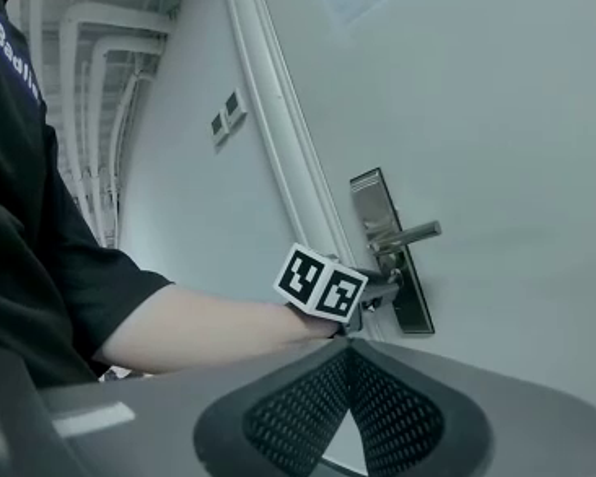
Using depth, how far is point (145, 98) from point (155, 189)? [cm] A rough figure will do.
It's about 61 cm.

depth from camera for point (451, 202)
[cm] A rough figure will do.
33 cm or so.

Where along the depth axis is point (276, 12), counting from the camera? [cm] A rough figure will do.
Roughly 49 cm from the viewpoint.

